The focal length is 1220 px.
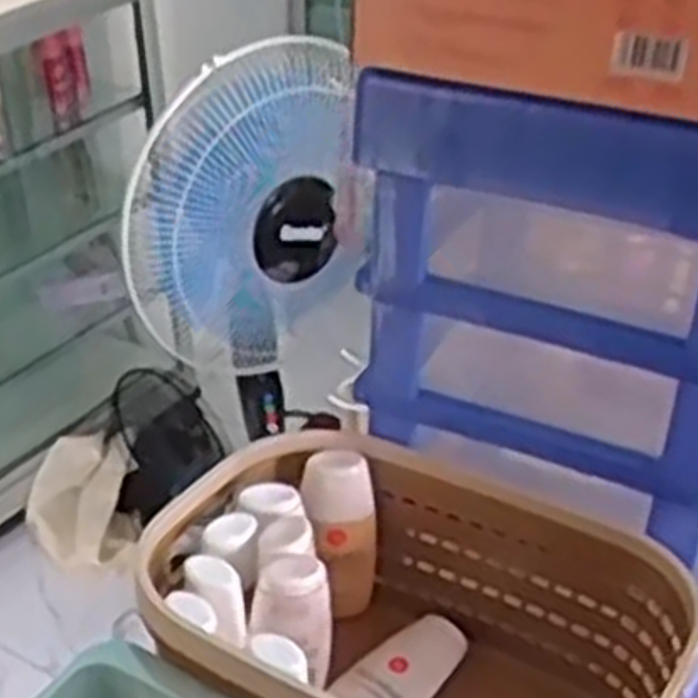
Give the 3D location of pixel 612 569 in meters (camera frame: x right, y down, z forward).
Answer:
(0.114, 0.096, 0.528)

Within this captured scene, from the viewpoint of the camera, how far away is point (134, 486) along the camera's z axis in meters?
2.111

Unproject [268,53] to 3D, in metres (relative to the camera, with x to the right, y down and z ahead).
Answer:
(-0.087, -0.309, 1.350)

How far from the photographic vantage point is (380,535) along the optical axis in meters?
0.592

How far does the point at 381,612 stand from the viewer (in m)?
0.607

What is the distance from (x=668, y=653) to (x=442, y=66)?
254 millimetres

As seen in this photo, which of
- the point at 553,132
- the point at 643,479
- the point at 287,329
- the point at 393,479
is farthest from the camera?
the point at 287,329

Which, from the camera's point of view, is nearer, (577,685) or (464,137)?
(464,137)

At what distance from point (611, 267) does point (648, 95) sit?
178mm

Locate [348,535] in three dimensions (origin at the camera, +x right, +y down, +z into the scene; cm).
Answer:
(0.0, 8.9, 57.7)

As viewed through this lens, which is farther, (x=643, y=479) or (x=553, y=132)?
(x=643, y=479)

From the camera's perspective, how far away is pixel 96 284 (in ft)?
7.096

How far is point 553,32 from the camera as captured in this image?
17.69 inches

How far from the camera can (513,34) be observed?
0.455 meters

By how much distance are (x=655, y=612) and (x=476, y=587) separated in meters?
0.091

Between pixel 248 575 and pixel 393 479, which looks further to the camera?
pixel 393 479

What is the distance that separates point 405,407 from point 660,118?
173 millimetres

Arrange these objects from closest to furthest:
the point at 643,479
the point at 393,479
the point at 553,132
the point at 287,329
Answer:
the point at 553,132
the point at 643,479
the point at 393,479
the point at 287,329

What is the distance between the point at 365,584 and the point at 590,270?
7.54 inches

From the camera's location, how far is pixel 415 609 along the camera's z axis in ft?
1.965

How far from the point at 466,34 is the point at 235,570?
22.5 centimetres

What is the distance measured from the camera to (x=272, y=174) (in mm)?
1439

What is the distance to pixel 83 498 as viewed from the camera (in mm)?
2115
